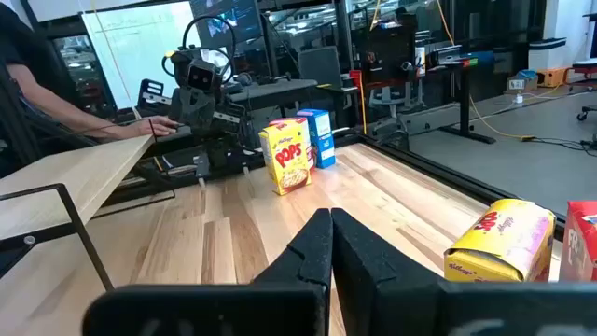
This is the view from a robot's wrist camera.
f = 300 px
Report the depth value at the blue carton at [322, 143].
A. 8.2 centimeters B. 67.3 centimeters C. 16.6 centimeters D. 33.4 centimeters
B.
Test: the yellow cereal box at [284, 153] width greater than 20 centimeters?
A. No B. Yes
A.
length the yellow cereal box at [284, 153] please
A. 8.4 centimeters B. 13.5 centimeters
B.
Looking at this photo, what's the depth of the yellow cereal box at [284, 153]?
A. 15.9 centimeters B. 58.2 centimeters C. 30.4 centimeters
B.
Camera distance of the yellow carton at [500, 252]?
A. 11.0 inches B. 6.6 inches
B.
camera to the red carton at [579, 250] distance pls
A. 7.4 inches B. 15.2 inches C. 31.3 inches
A.
